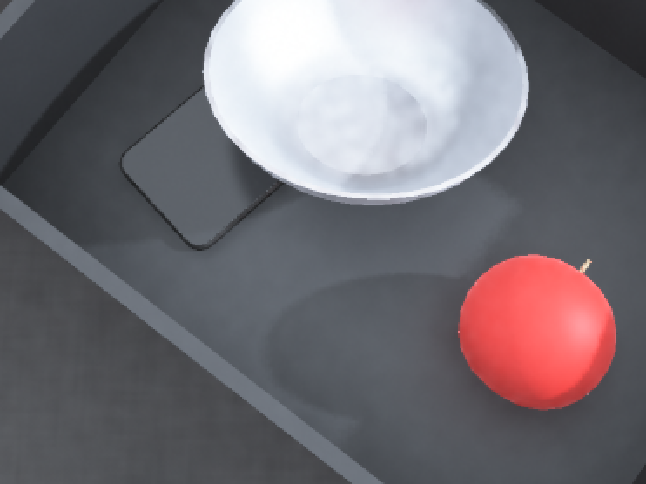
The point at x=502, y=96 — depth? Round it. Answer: around 60 centimeters
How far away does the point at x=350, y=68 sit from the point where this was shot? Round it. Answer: around 65 centimeters
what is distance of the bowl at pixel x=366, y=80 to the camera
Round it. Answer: around 64 centimeters
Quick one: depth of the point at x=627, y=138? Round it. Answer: around 65 centimeters
